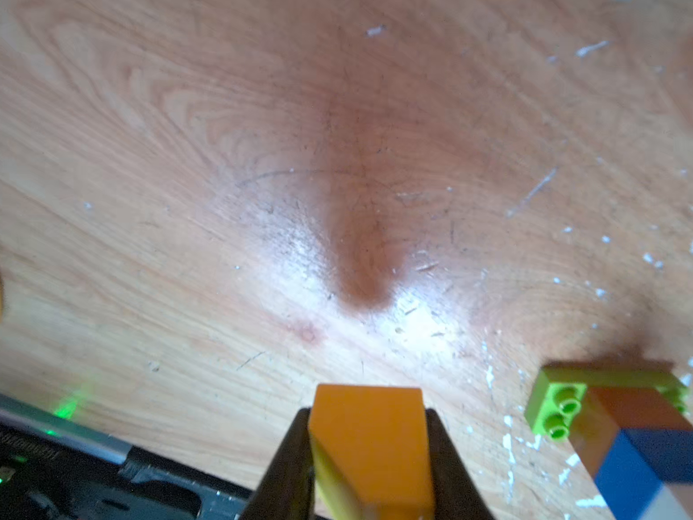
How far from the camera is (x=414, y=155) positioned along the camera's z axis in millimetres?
102

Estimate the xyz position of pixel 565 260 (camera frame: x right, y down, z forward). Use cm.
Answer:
(8.8, 0.0, 11.5)

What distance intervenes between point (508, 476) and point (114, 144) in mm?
241

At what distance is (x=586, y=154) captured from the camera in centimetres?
9.8

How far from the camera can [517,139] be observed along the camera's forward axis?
9.8cm

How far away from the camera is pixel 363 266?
121 mm

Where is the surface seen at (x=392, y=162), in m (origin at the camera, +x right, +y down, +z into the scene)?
(0.016, -0.032, 0.104)

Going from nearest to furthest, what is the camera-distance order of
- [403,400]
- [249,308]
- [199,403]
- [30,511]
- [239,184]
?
[403,400] → [239,184] → [249,308] → [199,403] → [30,511]

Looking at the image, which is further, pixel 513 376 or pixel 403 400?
pixel 513 376

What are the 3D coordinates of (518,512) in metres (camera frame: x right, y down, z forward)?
(0.109, 0.148, 0.185)

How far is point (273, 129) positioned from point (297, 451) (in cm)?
9.1

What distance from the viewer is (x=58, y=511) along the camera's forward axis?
191 millimetres

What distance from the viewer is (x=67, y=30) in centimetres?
9.4

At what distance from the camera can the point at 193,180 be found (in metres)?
0.111

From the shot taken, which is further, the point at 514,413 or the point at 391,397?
the point at 514,413

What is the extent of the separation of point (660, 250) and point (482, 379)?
0.087 m

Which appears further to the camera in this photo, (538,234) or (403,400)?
(538,234)

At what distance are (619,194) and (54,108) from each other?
0.197 m

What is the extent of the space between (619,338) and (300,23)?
0.174 metres

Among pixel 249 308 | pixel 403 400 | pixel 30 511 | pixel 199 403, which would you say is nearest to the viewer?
pixel 403 400

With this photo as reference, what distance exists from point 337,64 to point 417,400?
9.7 centimetres

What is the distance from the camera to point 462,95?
0.308 feet

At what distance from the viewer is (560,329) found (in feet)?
0.421
